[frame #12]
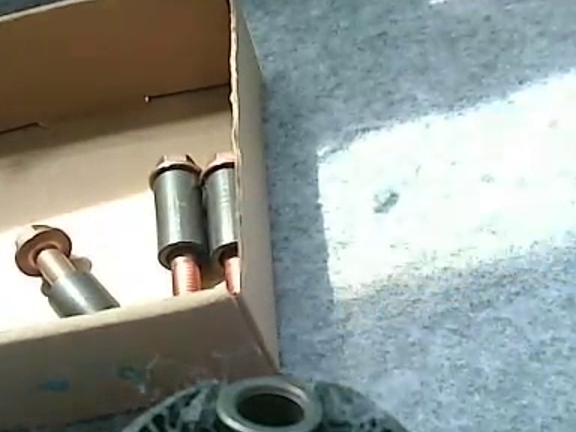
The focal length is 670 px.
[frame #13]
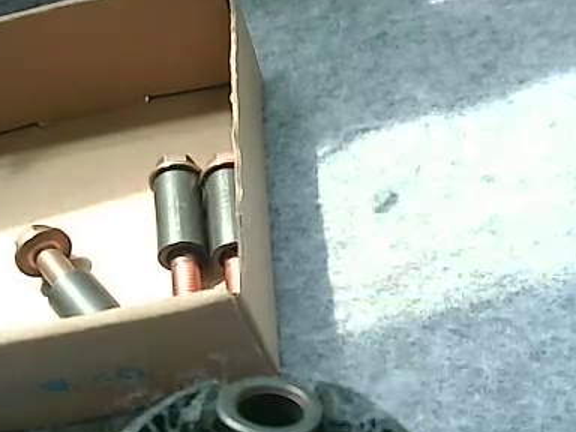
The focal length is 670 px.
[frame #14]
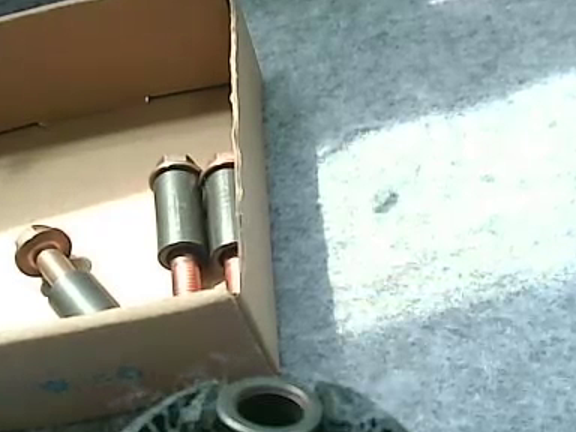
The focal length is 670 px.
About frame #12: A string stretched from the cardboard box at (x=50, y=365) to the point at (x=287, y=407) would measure 0.095 metres.
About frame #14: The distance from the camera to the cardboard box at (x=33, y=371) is 0.189 metres.
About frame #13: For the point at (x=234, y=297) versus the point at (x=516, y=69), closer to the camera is the point at (x=234, y=297).
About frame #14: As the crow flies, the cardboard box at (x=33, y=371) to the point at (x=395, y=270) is 0.116 metres.
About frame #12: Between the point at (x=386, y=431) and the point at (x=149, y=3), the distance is 0.215 metres.
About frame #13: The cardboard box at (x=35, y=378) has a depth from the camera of 0.192 metres.
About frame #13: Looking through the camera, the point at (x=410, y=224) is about 0.235 metres away.
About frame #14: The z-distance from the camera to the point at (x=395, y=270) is 0.225 metres.
